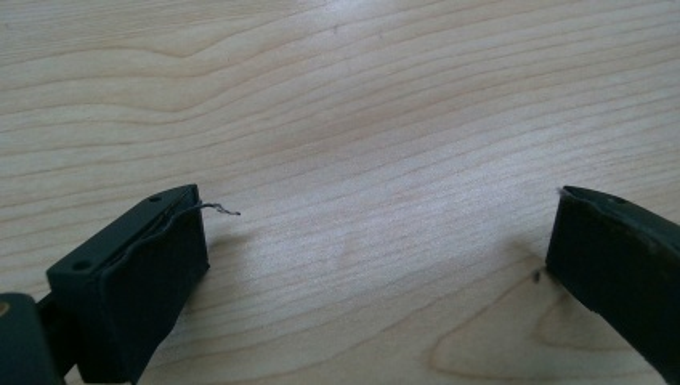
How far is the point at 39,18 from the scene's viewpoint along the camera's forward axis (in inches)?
5.75

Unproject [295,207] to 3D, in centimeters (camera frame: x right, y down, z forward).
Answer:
(-1.4, 0.5, 11.0)

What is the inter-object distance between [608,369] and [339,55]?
129 mm

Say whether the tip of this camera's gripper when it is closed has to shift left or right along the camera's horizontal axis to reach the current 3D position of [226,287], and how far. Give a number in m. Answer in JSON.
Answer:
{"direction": "left", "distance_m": 0.042}

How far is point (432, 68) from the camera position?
0.430 ft

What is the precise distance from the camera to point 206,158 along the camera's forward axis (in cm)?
11.8

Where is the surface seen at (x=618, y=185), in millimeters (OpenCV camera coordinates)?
(89, -2, 111)

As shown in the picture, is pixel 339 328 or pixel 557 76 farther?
pixel 557 76

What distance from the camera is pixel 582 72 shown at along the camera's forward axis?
0.423 ft

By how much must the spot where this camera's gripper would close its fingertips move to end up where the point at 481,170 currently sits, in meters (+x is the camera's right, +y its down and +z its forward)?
(0.037, -0.015, 0.000)

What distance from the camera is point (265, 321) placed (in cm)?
9.7

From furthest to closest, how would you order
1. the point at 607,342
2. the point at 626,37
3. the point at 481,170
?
the point at 626,37
the point at 481,170
the point at 607,342

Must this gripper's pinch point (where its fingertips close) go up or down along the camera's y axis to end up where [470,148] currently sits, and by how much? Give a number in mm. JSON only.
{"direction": "up", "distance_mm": 22}

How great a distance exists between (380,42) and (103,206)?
0.115 m

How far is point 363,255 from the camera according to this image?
0.103 meters

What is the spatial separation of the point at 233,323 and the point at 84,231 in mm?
57

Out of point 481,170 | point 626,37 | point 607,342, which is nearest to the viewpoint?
point 607,342

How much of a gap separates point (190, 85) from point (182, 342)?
0.090 meters

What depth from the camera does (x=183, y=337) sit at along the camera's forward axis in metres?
0.093

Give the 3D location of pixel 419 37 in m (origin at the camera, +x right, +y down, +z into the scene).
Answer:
(0.031, -0.061, 0.137)

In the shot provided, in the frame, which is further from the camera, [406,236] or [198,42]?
[198,42]

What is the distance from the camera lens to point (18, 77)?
133 millimetres

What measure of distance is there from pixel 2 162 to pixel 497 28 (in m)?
0.189

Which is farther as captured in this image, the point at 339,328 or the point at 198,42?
the point at 198,42

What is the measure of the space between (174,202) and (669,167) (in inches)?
5.85

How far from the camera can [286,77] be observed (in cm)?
13.0

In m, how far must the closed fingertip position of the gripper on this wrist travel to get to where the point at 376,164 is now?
0.017
